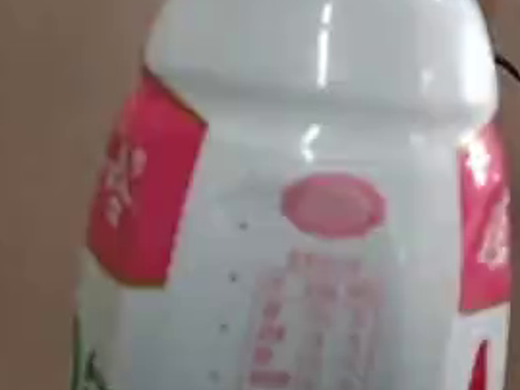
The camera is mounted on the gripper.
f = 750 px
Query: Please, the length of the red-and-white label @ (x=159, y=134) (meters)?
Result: It measures roughly 0.023 metres.
